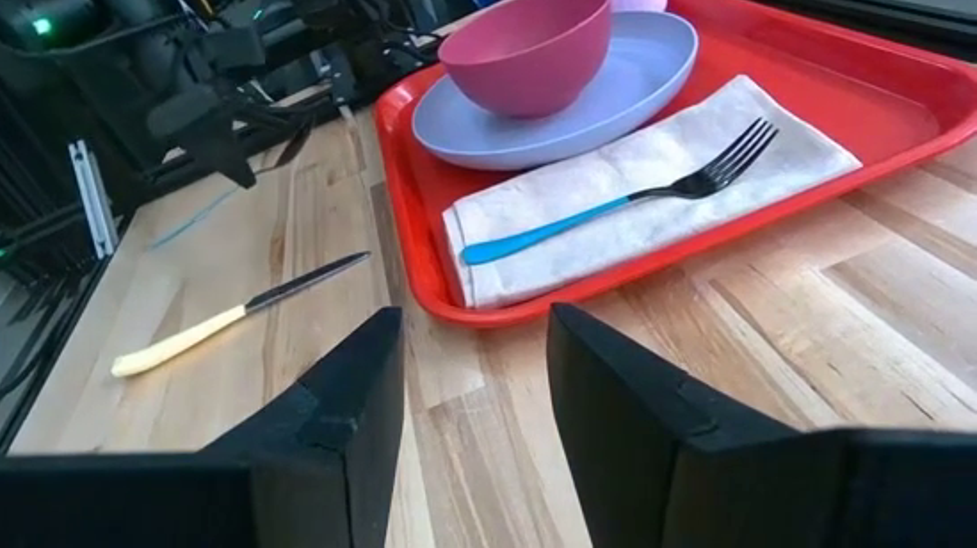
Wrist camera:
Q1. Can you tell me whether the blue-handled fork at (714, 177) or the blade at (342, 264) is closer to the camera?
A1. The blue-handled fork

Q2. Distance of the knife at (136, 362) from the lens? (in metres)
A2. 0.441 metres

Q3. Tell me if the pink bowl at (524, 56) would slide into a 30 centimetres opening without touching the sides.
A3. Yes

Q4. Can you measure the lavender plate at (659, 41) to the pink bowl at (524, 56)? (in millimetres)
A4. 155 millimetres

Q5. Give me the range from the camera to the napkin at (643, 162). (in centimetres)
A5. 39.4 centimetres

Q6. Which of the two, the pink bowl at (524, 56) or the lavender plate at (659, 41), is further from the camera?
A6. The lavender plate

